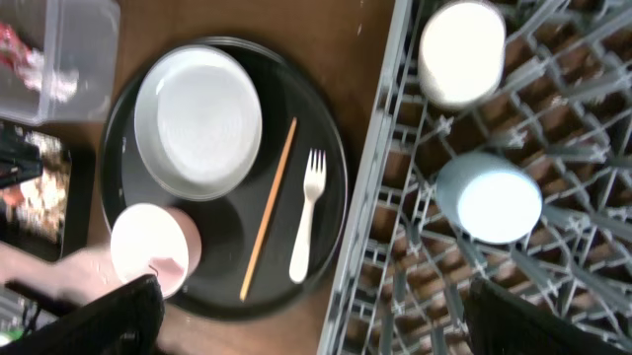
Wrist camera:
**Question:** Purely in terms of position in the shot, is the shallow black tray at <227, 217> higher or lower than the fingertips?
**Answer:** higher

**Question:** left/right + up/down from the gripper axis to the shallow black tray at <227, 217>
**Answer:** 11.4 cm to the left and 15.2 cm down

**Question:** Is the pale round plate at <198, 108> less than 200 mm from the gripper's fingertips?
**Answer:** no

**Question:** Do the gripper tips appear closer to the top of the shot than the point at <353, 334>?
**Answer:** yes

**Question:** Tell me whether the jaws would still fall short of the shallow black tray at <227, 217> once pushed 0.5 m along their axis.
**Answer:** no

